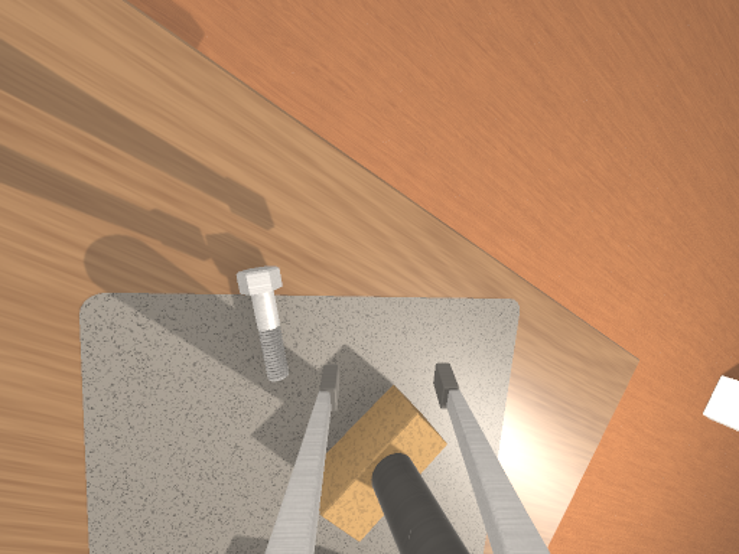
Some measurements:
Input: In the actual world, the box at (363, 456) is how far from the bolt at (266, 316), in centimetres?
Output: 10.0 centimetres
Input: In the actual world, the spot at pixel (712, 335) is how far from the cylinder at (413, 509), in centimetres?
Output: 253.8 centimetres
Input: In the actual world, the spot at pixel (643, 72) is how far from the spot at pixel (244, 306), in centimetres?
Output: 181.8 centimetres
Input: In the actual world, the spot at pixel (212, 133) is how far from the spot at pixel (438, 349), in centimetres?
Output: 19.0 centimetres
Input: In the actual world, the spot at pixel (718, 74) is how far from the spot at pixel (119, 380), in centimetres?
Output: 238.1 centimetres
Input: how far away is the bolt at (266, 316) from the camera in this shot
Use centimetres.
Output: 15.1 centimetres
